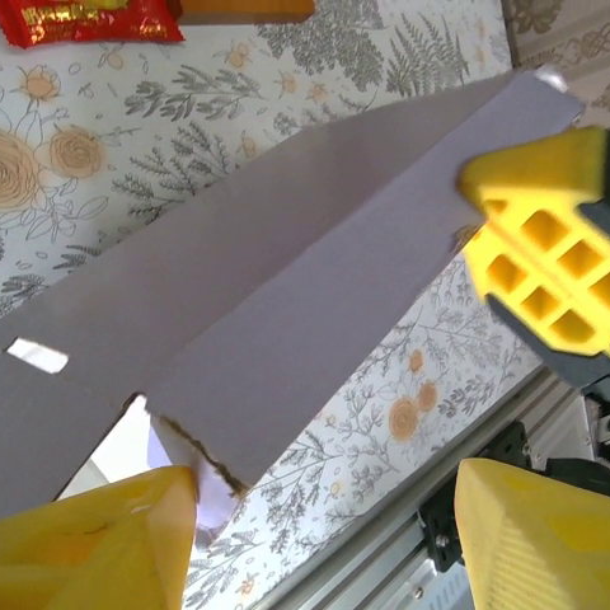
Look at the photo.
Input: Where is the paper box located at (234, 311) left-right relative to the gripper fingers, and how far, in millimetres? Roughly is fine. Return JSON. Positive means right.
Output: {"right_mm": -19}
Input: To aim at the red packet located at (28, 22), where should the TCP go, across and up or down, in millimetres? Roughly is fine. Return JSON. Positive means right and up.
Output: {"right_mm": -151, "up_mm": 93}
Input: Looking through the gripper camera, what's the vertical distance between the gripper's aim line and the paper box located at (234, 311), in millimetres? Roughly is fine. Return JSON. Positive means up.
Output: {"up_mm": 26}
